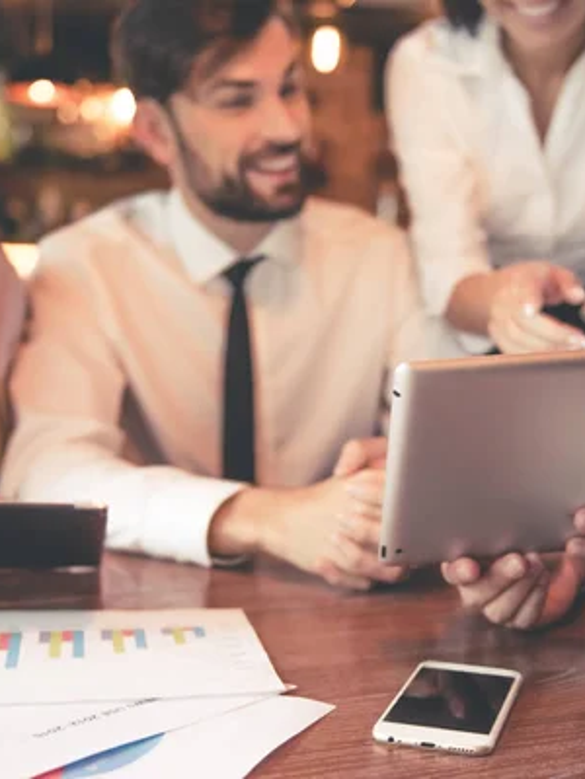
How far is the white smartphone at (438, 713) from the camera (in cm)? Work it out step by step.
Edge pixels: (372, 737), (522, 676)
True size parallel to the image plane ≈ 13.4 cm
Apparent size = sqrt((522 - 372)^2 + (737 - 676)^2) = 162 px
Focal length ≈ 1030 px
Distance from the camera = focal length * true size / apparent size = 1030 * 13.4 / 162 = 85.2 cm
